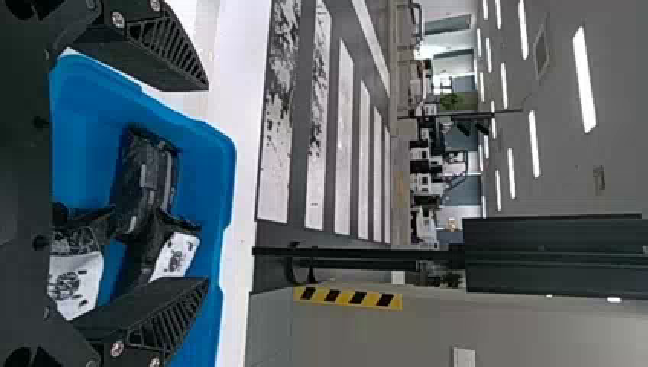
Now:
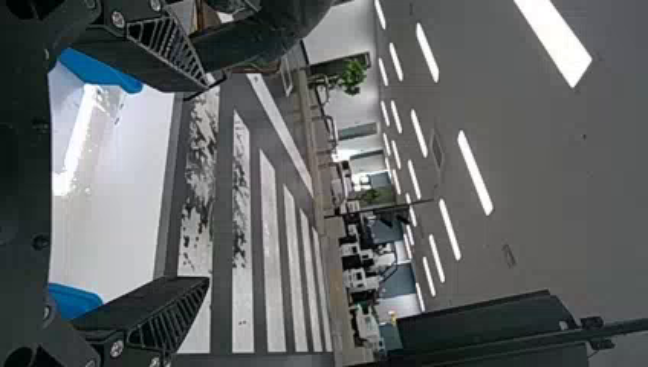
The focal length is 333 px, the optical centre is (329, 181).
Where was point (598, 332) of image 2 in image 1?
out of view
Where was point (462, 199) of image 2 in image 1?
[558, 112]
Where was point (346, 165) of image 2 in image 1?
[428, 64]
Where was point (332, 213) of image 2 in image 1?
[406, 114]
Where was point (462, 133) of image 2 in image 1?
[581, 31]
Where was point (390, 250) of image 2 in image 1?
[461, 159]
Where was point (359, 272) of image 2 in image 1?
[426, 177]
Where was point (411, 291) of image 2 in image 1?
[476, 203]
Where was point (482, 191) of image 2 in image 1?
[587, 104]
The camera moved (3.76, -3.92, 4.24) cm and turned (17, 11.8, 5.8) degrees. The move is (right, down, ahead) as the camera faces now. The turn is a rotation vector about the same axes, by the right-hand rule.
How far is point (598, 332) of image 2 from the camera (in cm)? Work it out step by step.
In image 1: out of view, so can't triangulate
Depth ~ 127.1 cm
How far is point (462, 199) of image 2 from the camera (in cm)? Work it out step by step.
In image 1: (558, 112)
Lens distortion: small
Without the rotation = (558, 112) rotated by (-17, -11.8, -5.8) degrees = (462, 197)
Shift in y = 197 - 199 = -2 px, too small to triangulate
Depth ~ 560.5 cm
